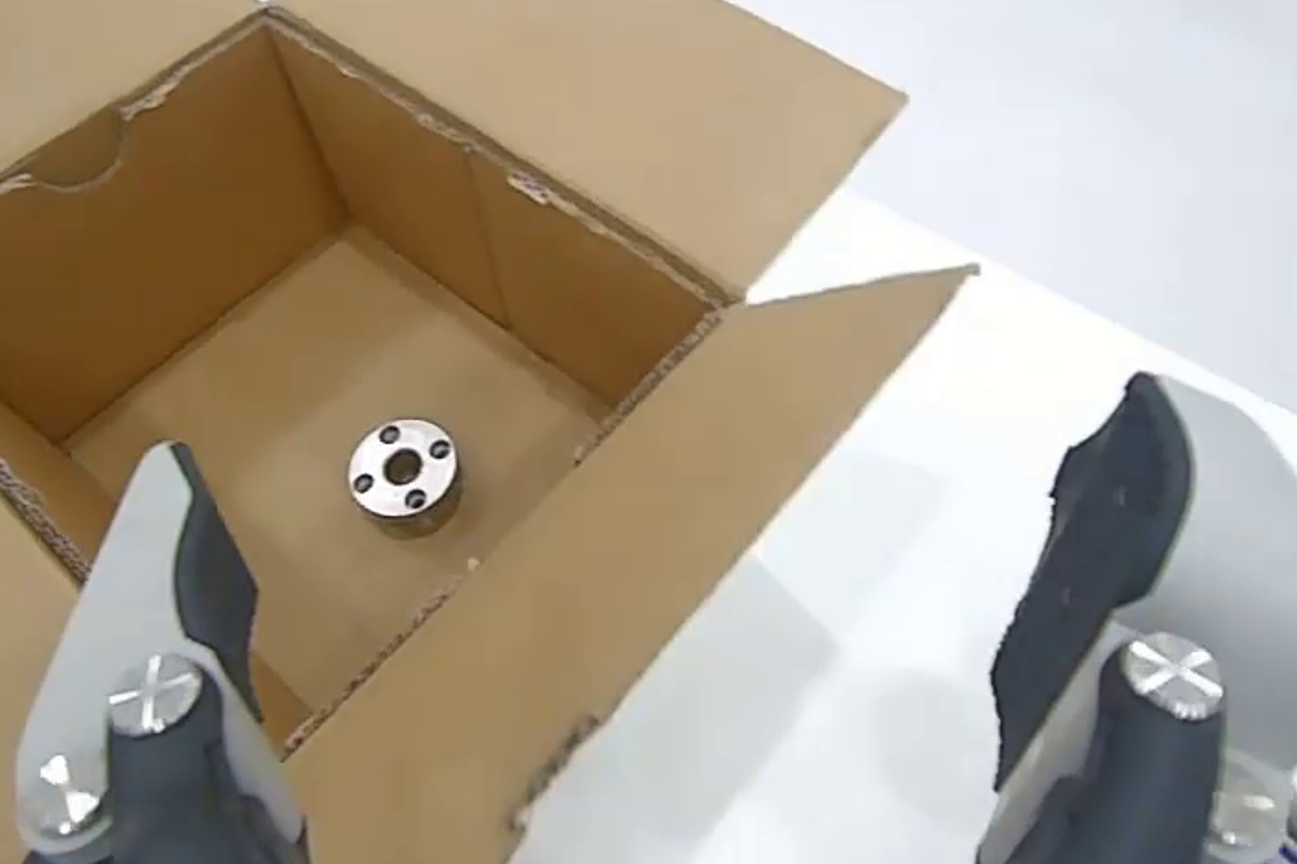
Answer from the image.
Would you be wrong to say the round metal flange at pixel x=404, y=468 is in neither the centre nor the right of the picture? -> no
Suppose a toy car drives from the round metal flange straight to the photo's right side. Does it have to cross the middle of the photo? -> yes
